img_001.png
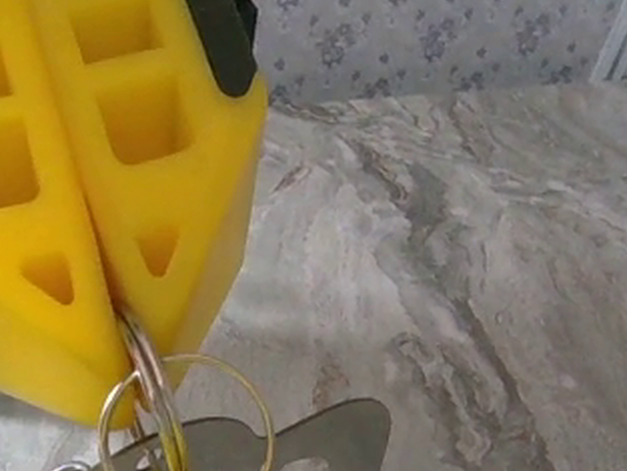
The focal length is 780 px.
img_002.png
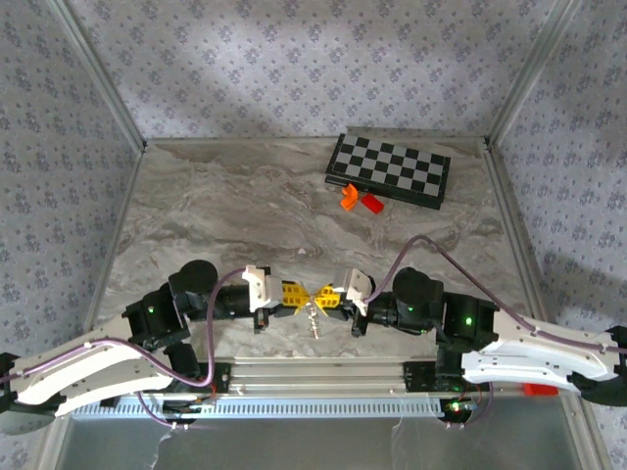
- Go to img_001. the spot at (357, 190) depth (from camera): 0.659 m.
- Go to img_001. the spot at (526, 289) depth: 0.598 m.
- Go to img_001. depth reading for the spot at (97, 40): 0.094 m.
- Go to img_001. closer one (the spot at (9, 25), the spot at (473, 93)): The spot at (9, 25).
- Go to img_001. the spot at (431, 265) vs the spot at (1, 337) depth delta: 0.517 m.
